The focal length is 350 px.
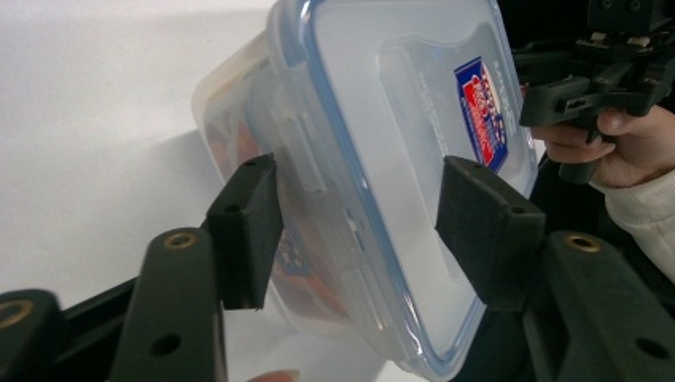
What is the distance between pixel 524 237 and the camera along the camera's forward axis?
3.09 inches

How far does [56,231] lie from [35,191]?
0.014m

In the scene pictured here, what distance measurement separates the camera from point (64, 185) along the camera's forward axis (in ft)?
0.370

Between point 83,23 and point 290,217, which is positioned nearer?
point 290,217

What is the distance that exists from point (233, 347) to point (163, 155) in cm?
8.0

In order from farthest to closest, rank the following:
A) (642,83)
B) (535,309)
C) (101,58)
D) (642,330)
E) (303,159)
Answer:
(642,83) > (101,58) > (303,159) > (535,309) > (642,330)

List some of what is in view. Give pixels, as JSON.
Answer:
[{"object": "container", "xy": [382, 120]}]

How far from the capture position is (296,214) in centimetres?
10.9

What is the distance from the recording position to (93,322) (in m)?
0.066

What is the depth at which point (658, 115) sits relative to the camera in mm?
242

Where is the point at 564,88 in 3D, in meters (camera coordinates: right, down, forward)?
(0.131, -0.060, 0.198)

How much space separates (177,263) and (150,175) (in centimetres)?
7.9

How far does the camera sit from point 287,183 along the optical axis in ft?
0.350

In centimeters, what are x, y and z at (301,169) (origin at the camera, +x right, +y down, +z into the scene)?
(-1.0, -0.6, 9.9)

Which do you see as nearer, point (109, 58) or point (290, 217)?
point (290, 217)

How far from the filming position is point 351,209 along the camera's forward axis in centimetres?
9.3

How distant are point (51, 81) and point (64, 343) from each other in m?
0.103

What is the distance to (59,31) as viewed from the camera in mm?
129
